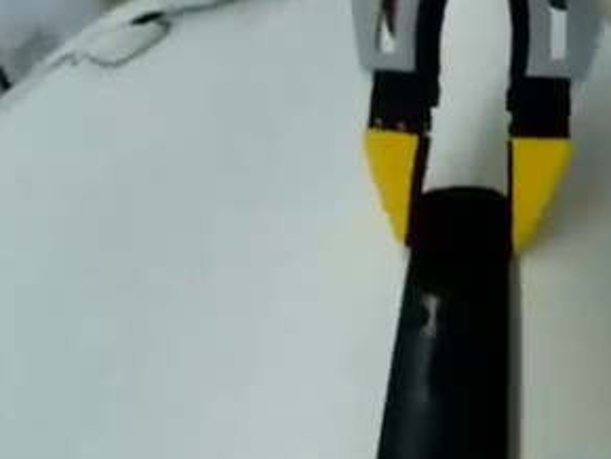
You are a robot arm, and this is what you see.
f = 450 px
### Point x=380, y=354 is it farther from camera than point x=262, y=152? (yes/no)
No.

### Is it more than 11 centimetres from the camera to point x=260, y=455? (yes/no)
Yes.

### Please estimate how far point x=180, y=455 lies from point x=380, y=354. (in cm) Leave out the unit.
8.6

